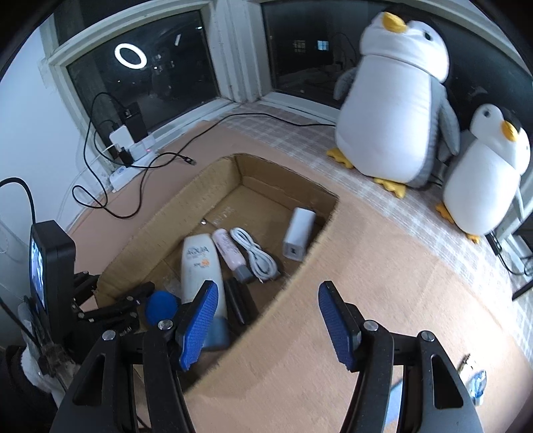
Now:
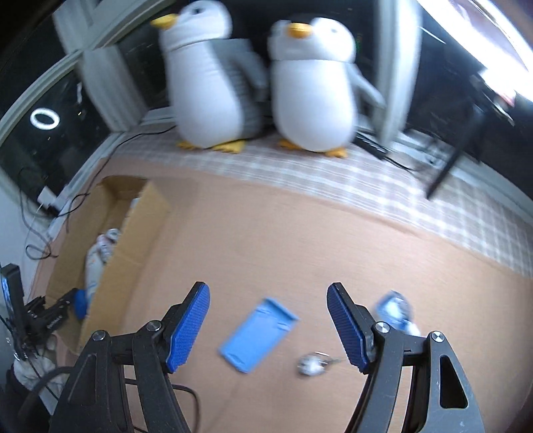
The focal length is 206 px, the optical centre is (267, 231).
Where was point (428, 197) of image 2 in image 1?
[513, 299]
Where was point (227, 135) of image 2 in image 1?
[400, 176]
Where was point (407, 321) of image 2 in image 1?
[481, 394]
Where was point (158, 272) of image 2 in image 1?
[310, 312]
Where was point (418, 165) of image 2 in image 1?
[514, 269]
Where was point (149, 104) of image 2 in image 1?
[275, 84]
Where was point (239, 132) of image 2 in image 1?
[410, 179]
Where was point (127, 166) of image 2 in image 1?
[249, 146]
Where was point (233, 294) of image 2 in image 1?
hidden
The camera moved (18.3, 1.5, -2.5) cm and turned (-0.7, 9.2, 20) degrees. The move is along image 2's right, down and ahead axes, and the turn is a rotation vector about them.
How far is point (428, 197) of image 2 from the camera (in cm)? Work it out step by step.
In image 1: (513, 299)
Lens distortion: too large to triangulate
Depth by eye ~ 22.6 cm
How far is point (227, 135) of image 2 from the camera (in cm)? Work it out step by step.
In image 1: (400, 176)
Lens distortion: too large to triangulate
Depth by eye ~ 30.6 cm
